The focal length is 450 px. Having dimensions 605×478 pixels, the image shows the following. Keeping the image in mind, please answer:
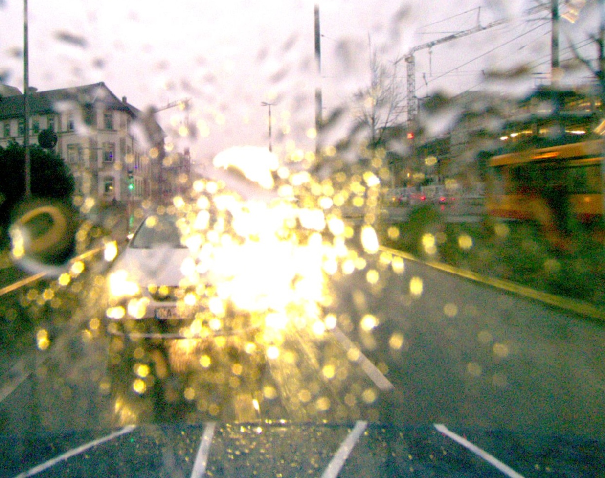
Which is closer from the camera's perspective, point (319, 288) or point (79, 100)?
point (319, 288)

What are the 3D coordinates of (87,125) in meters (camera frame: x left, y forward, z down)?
(24.63, 46.44, -12.99)

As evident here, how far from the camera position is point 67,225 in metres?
12.7

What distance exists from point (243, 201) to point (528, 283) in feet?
104

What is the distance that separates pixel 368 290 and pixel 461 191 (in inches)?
2606

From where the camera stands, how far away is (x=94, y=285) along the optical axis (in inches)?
327

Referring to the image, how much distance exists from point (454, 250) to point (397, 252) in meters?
1.61

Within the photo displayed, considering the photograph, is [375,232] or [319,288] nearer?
[319,288]

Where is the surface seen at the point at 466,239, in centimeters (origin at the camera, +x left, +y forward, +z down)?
(-499, 1550, -6)

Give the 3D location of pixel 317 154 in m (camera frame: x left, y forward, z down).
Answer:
(-0.63, 23.00, -4.33)

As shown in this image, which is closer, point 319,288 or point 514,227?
point 319,288

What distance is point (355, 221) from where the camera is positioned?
24.2 m

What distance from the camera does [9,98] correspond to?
55.3 m

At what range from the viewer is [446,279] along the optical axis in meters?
9.03

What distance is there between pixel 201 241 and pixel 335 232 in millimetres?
11362

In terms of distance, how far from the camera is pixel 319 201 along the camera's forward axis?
76.0 ft

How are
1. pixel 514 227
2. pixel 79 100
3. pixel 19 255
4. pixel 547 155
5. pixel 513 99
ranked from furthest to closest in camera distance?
pixel 513 99
pixel 79 100
pixel 514 227
pixel 547 155
pixel 19 255

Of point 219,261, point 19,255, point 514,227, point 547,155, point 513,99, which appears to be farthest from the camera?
point 513,99

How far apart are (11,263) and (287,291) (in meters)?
6.45

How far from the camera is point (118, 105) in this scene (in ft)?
155

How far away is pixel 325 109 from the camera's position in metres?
22.9

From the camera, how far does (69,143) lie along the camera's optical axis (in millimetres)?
47323

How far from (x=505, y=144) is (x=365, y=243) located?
69070 millimetres
